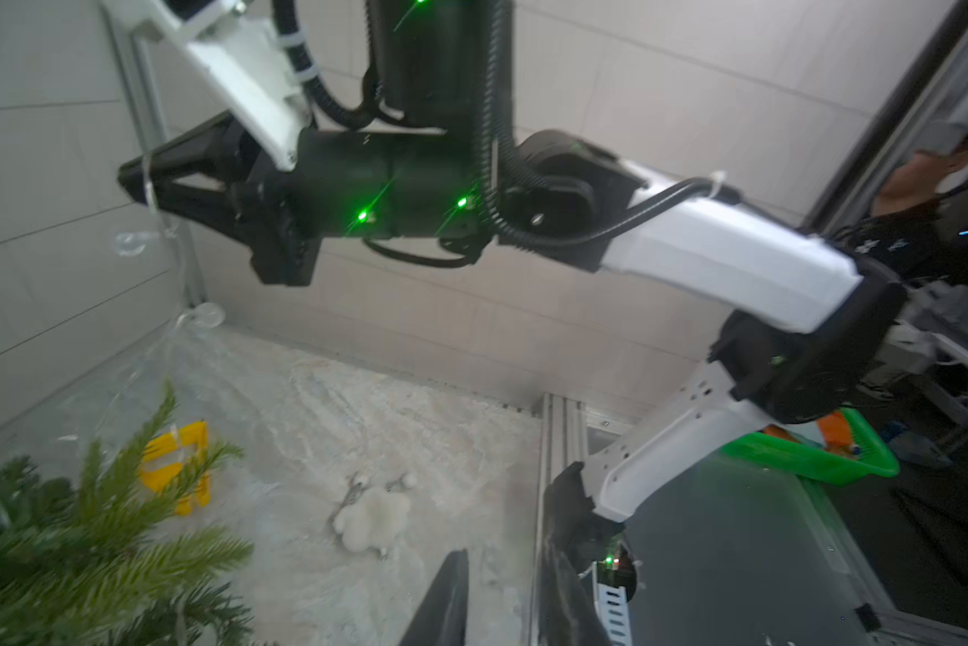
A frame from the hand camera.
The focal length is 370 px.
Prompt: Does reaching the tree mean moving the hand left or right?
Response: My answer: left.

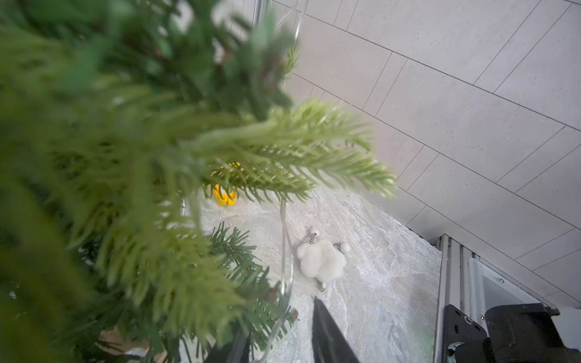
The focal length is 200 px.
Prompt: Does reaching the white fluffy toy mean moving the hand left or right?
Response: My answer: right.

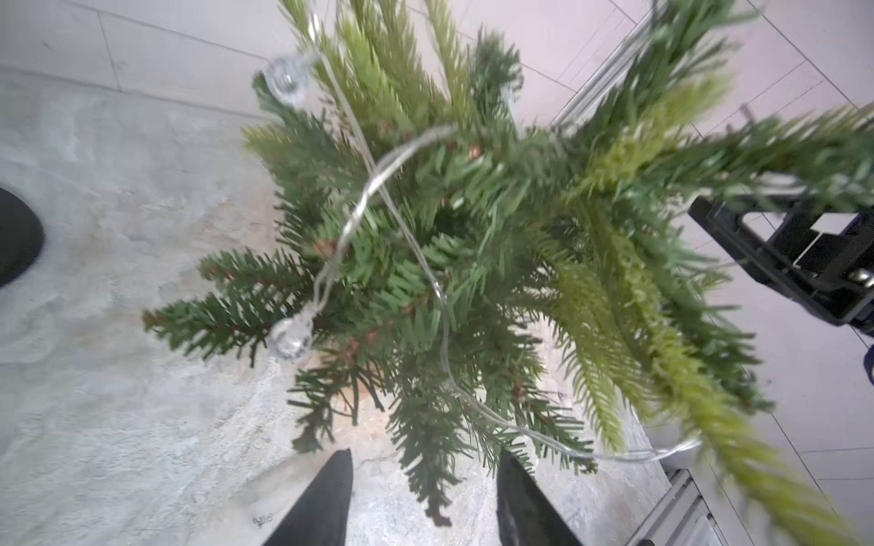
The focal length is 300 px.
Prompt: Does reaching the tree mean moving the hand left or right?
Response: My answer: right.

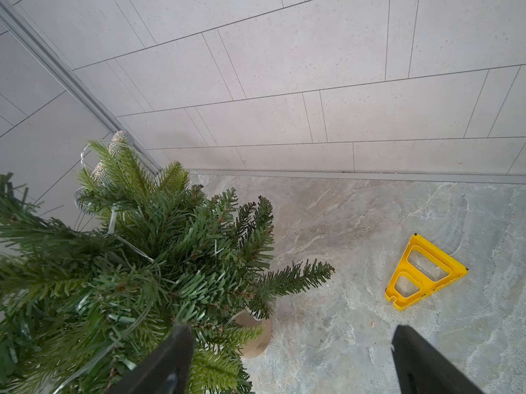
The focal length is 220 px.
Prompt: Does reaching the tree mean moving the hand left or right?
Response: My answer: left.

